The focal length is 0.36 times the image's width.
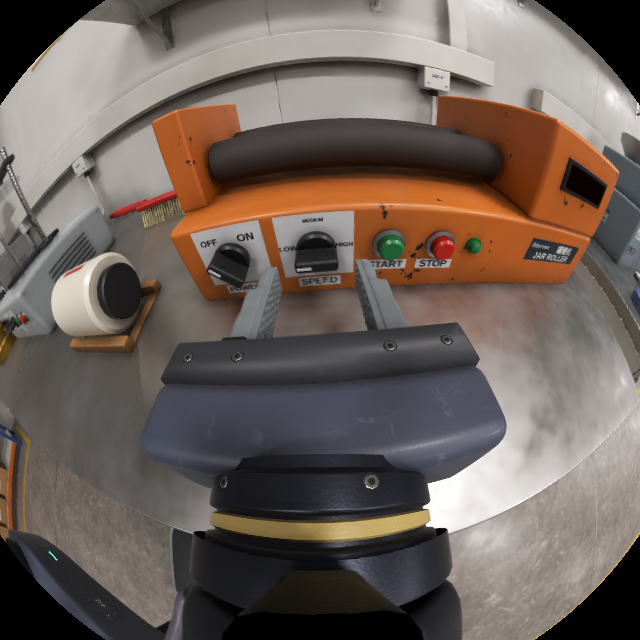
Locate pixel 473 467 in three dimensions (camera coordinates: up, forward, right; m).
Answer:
(-0.109, 0.120, 0.113)

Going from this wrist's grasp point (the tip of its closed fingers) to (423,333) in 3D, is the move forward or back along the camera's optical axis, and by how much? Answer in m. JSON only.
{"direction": "back", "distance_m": 0.086}

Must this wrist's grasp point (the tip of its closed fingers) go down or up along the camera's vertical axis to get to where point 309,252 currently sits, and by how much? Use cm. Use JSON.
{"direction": "up", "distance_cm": 2.1}

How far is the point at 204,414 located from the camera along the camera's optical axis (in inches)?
2.21

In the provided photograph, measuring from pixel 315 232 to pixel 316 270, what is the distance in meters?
0.031

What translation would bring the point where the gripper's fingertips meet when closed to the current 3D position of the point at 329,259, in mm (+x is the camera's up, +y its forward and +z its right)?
(13, 8, 9)

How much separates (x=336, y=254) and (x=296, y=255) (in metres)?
0.031

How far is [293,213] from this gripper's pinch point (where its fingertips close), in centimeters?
5.4

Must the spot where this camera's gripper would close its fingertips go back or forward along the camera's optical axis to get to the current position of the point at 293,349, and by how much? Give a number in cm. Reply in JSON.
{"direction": "back", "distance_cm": 8.6}

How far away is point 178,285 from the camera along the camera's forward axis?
27.0cm

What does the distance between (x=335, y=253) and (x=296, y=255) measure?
0.100 ft

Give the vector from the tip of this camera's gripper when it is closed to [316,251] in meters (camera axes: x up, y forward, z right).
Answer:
(0.022, 0.016, -0.001)

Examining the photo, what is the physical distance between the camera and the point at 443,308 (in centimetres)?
21.2

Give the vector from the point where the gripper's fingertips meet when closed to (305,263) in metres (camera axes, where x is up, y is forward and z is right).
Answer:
(0.011, 0.009, -0.009)

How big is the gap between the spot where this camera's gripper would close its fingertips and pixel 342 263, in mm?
53

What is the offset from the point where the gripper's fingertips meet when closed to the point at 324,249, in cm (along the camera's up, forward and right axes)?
(2.4, 1.6, 0.5)

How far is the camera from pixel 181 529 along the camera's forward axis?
0.337 ft

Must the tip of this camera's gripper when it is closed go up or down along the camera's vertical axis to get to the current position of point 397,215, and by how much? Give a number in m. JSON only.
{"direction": "up", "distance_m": 0.052}

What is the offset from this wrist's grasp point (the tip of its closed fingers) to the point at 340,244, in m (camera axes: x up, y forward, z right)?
(0.032, 0.028, 0.019)

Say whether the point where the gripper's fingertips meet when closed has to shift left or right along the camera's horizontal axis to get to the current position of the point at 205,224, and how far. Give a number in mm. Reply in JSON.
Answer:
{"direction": "left", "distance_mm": 95}
